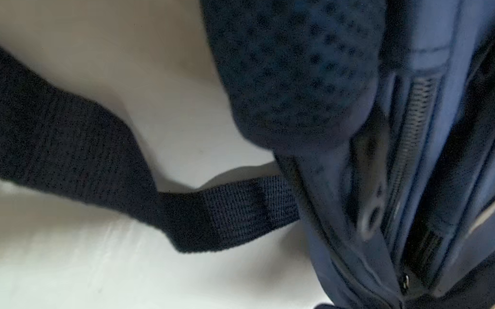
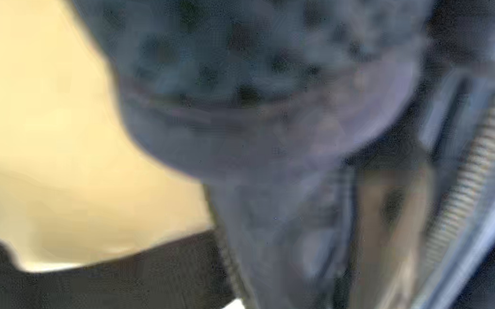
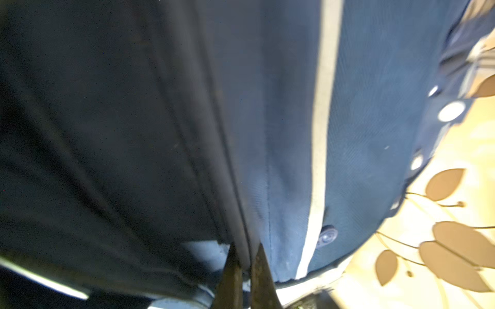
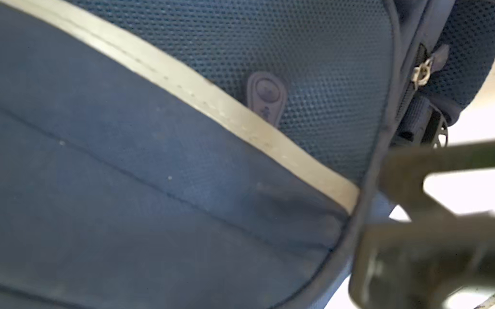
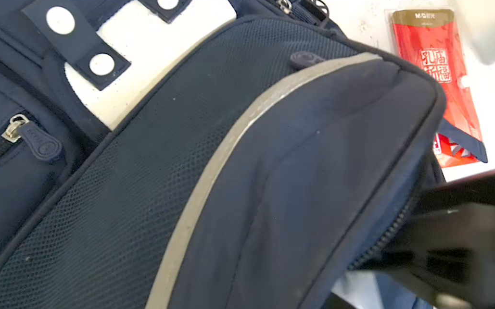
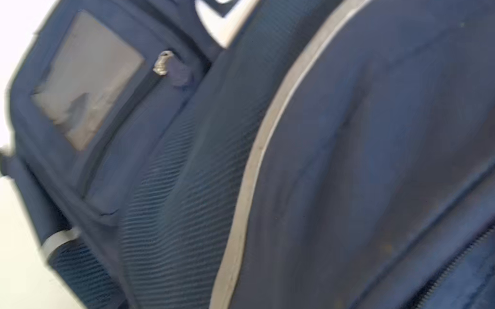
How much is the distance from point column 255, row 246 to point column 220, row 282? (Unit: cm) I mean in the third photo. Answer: The distance is about 2.6 cm.
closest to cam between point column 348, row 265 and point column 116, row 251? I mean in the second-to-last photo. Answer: Point column 348, row 265 is the nearer one.
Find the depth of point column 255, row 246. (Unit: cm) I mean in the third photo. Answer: About 8.8 cm.
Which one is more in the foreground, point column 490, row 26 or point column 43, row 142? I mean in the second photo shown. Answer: Point column 490, row 26, I think.
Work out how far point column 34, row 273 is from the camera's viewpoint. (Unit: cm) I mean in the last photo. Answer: Close to 34.9 cm.
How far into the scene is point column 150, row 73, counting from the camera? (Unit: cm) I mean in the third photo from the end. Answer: It's about 8.6 cm away.
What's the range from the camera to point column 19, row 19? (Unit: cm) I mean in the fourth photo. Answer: Roughly 7.6 cm.
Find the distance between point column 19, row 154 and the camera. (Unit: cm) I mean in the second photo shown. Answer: That's 6.7 cm.
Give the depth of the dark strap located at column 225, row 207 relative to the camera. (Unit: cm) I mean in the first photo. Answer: Approximately 13.8 cm.
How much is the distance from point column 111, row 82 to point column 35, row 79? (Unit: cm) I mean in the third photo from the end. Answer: Looks like 1.4 cm.
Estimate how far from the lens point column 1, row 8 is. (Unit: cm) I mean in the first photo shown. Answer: It's 7.7 cm away.
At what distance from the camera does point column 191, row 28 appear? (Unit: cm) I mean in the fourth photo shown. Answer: I'd say 9.1 cm.
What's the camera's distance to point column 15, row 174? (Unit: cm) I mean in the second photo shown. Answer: About 6.9 cm from the camera.
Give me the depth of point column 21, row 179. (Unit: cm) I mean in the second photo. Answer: Depth: 7.0 cm.
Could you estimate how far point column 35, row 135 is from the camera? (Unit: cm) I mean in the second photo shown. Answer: The depth is 6.5 cm.
